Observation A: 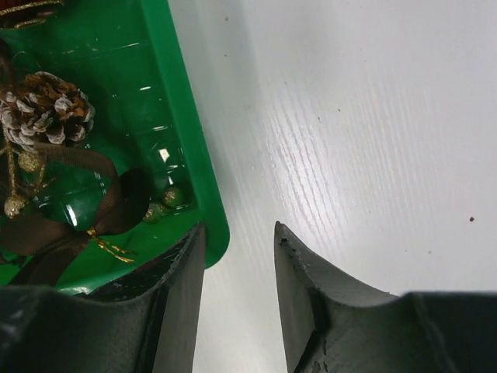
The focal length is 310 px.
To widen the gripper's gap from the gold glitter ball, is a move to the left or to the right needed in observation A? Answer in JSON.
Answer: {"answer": "right"}
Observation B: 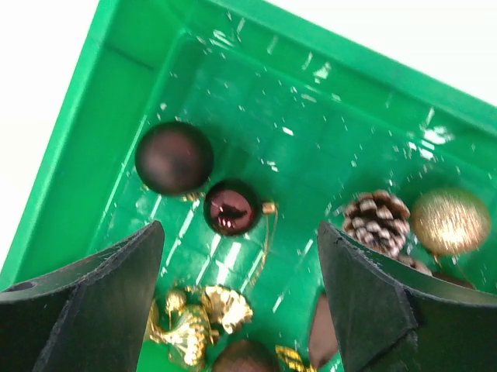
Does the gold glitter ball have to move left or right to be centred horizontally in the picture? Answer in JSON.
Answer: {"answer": "left"}
